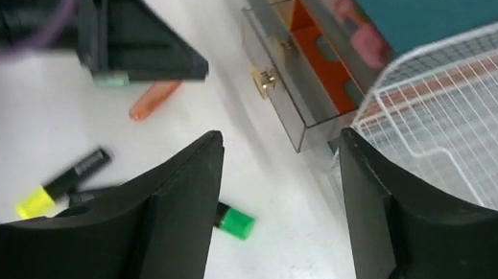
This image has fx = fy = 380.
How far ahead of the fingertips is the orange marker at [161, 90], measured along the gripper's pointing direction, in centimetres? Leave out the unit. 24.2
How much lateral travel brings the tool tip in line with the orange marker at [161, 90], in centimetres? left 17.1
